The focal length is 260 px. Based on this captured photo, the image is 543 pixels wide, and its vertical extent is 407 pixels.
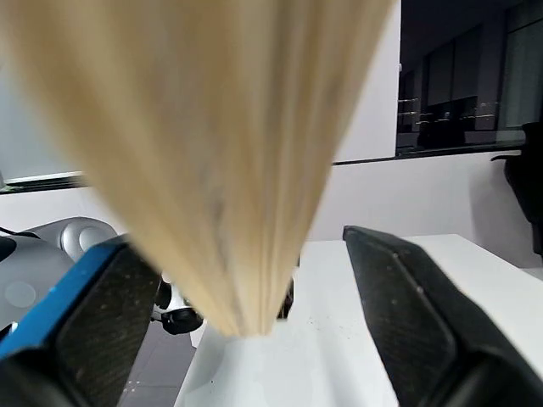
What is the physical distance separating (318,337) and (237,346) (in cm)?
15.3

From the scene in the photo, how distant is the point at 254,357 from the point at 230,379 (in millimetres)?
54

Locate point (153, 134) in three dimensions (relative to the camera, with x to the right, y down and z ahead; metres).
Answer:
(-0.028, -0.021, 0.064)

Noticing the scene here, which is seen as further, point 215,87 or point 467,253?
point 467,253

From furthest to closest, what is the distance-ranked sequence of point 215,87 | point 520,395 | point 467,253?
point 467,253
point 215,87
point 520,395

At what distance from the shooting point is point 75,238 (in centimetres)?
28.9

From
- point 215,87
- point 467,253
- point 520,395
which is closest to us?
point 520,395

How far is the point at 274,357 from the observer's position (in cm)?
44.7

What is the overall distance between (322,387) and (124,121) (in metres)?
0.440

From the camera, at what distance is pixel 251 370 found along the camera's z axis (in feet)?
1.398

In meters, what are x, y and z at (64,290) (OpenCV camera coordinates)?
(-0.042, 0.015, 0.054)

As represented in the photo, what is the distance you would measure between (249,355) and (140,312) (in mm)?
443

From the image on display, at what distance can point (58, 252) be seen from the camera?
27.2 centimetres

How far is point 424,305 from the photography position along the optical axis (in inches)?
2.24

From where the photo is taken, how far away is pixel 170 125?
0.064 m

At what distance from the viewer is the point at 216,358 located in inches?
18.13

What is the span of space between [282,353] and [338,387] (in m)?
0.107

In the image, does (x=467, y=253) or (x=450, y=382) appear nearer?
(x=450, y=382)

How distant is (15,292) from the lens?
0.220 m

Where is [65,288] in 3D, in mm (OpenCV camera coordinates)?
(-43, 15, 55)

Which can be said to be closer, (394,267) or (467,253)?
(394,267)

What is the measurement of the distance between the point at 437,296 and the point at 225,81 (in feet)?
0.231

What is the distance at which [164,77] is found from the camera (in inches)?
2.50
